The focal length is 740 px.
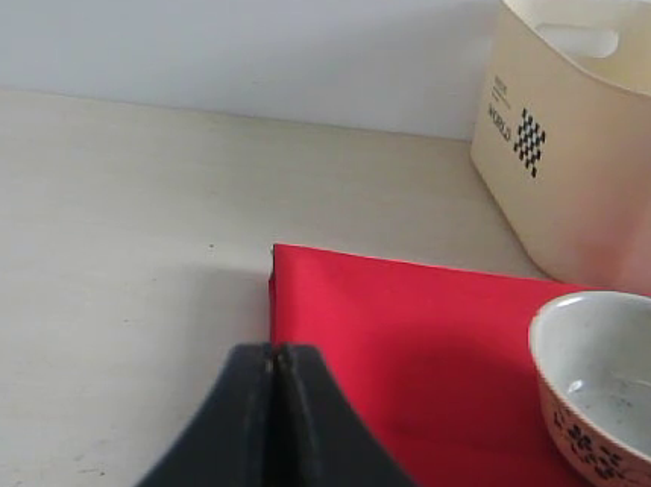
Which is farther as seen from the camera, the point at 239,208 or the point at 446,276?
the point at 239,208

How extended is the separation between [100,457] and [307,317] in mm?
115

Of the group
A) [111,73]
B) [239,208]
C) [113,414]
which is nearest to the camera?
[113,414]

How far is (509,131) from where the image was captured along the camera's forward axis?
508 mm

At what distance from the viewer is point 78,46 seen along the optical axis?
59.8 cm

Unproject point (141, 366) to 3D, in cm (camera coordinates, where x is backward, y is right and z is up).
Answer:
(-36.6, -9.0, -6.0)

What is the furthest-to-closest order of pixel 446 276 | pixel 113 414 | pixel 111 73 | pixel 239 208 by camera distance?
pixel 111 73 → pixel 239 208 → pixel 446 276 → pixel 113 414

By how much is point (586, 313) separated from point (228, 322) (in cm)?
17.7

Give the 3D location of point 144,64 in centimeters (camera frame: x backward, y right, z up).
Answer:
(-60.6, -15.0, 14.9)

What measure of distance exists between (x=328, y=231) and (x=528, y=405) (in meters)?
0.181

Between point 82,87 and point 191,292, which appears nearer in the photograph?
point 191,292

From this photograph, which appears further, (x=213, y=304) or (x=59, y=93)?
(x=59, y=93)

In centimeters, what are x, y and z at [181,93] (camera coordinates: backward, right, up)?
(-62.1, -12.2, 12.7)

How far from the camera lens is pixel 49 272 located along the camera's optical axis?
1.384ft

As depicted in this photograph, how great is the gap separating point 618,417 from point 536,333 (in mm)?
58

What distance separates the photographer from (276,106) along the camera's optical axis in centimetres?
62.6

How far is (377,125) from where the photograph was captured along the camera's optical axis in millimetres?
633

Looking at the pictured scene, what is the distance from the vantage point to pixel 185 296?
415 mm

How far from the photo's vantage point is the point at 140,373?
0.362 meters

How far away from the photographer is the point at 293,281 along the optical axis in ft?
1.295

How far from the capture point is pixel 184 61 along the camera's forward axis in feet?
1.982

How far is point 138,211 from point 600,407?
0.967 ft
